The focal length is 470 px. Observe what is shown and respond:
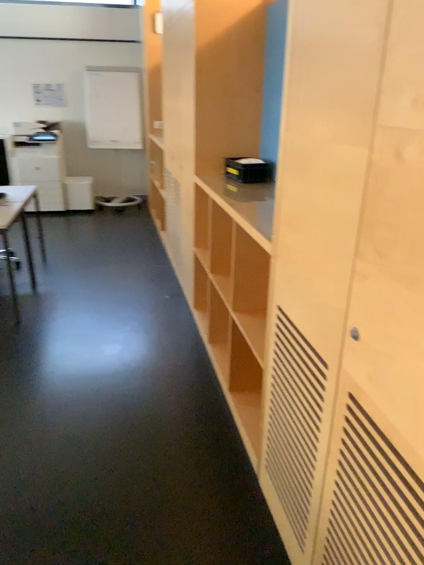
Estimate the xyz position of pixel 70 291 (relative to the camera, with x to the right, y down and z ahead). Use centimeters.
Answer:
(-117, 13, 392)

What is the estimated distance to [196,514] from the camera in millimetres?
1883

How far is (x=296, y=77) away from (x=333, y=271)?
60cm

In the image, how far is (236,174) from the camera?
283 cm

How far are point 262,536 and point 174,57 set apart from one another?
11.3 feet

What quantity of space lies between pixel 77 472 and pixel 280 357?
108 cm

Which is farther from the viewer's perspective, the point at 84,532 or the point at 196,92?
the point at 196,92

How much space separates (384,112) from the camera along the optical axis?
963 millimetres

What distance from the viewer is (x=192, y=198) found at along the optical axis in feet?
11.6

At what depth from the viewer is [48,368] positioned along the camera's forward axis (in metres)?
2.85

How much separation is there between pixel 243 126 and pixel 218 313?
4.12ft

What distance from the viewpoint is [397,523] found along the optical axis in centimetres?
101

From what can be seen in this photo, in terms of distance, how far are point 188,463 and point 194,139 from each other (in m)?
1.99

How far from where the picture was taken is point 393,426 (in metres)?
1.00

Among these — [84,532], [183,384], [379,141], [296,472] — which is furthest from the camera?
[183,384]

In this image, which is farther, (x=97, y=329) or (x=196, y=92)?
(x=97, y=329)

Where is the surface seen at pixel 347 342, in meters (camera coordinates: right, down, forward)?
(0.34, 0.16, 1.18)

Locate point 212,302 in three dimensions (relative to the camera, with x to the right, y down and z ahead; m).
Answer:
(0.01, 0.17, 3.06)

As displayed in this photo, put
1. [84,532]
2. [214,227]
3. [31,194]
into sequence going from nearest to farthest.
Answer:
1. [84,532]
2. [214,227]
3. [31,194]

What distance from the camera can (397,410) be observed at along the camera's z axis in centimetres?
98

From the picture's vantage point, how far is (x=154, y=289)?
13.2 feet

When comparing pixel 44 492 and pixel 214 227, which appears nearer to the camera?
pixel 44 492

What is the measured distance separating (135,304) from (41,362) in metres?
0.97
